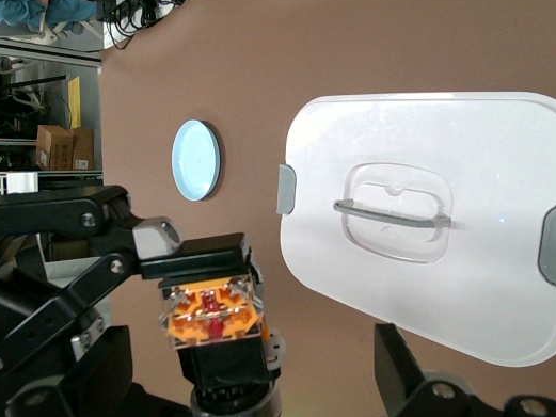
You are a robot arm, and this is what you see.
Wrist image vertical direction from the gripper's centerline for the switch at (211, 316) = up
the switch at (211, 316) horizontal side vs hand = left
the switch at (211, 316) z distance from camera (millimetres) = 152
